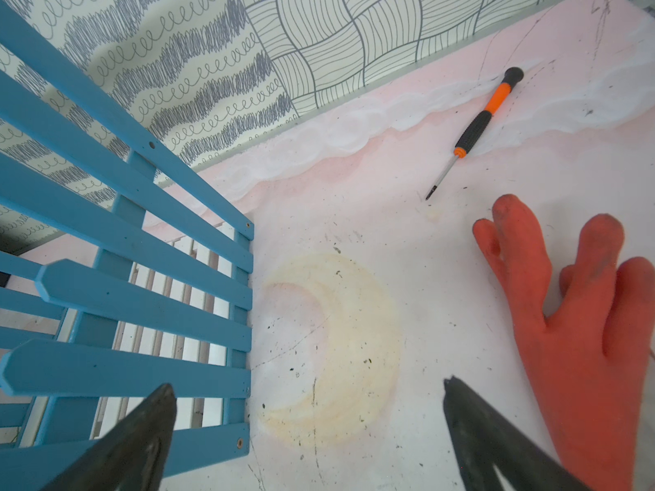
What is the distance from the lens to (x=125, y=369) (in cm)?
14.5

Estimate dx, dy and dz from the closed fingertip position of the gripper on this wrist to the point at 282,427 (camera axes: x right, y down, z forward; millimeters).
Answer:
(-30, 87, 125)

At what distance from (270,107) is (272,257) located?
21.1 cm

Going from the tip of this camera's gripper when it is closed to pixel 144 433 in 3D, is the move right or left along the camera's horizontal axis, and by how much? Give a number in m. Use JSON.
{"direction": "left", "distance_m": 0.046}

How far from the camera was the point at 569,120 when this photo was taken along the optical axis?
245mm

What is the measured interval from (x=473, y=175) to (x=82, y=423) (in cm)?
31.0

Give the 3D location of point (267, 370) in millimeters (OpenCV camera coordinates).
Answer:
(-54, 104, 243)

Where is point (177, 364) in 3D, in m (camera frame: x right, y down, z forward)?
(-0.100, 0.074, 0.177)

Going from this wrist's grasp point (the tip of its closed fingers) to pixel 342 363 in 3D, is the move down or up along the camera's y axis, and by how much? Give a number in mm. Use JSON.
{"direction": "down", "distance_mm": 40}

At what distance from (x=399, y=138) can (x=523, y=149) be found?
109mm

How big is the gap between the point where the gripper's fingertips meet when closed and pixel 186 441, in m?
0.131

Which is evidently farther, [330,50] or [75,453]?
[330,50]

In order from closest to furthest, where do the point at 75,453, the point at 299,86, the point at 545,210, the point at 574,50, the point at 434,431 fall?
the point at 75,453
the point at 434,431
the point at 545,210
the point at 574,50
the point at 299,86

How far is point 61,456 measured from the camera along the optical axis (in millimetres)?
113

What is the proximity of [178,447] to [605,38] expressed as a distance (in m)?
0.459

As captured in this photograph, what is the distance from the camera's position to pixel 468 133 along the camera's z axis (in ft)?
0.850

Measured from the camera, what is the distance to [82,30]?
0.270 metres

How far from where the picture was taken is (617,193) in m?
0.211

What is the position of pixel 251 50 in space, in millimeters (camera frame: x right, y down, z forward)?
(-90, -215, 315)

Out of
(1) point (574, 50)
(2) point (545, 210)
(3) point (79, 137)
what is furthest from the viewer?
(1) point (574, 50)

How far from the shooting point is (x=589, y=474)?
0.476ft

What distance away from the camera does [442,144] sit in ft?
0.913

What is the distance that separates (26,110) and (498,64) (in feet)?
1.260

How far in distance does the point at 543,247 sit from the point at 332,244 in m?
0.159

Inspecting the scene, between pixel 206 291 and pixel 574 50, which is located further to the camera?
pixel 574 50

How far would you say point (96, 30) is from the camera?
0.272m

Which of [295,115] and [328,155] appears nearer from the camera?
[328,155]
